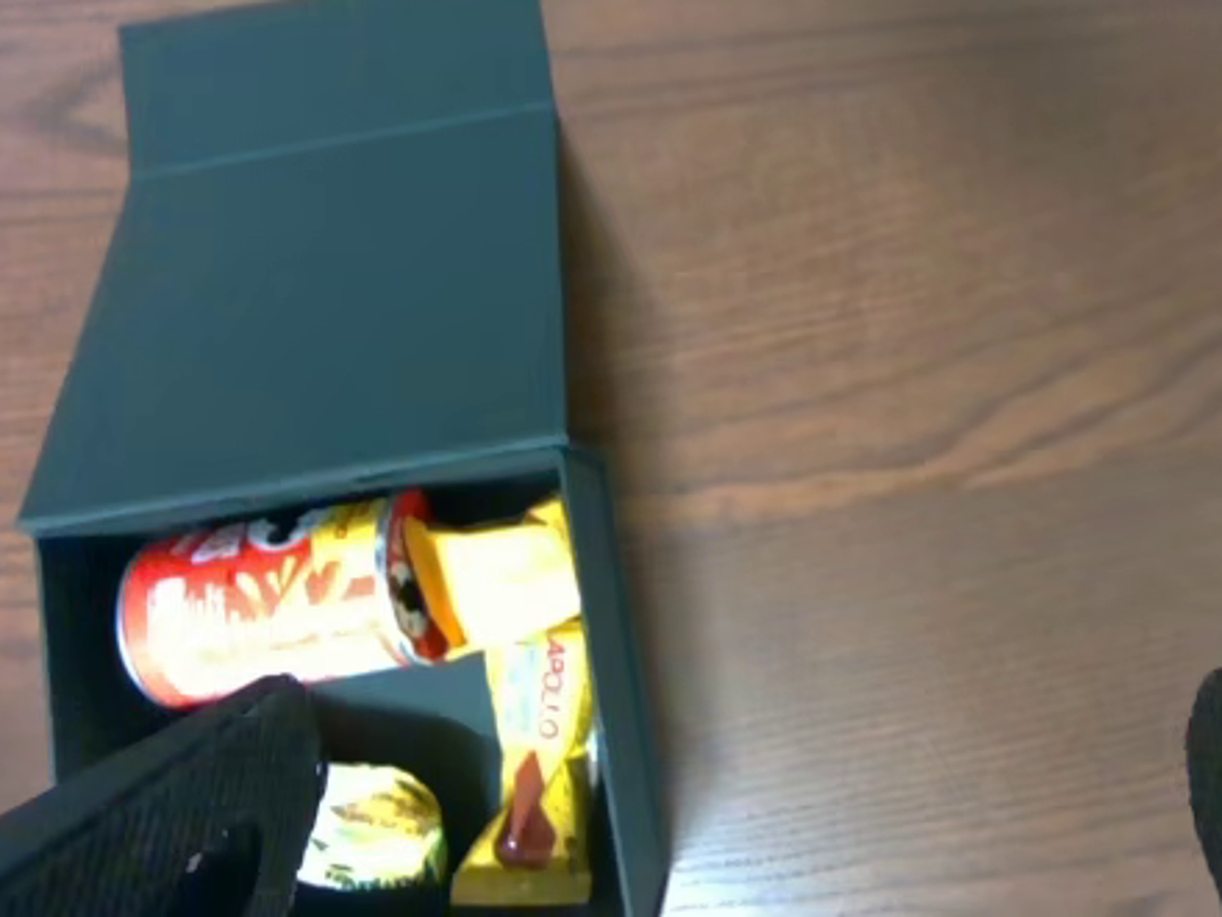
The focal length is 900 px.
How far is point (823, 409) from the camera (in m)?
0.400
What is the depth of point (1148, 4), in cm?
42.0
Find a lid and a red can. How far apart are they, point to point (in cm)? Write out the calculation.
Lid: pixel (317, 348), depth ≈ 34.9 cm
Red can: pixel (276, 596), depth ≈ 32.4 cm
Offset in the image plane ≈ 9.1 cm
Depth offset = 34.9 − 32.4 = 2.5 cm
Straight-line distance = √(offset in the image plane² + depth offset²) = √(9.1² + 2.5²) = 9.4 cm
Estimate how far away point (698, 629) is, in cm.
39.0
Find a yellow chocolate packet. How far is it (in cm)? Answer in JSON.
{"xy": [520, 871], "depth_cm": 35.2}
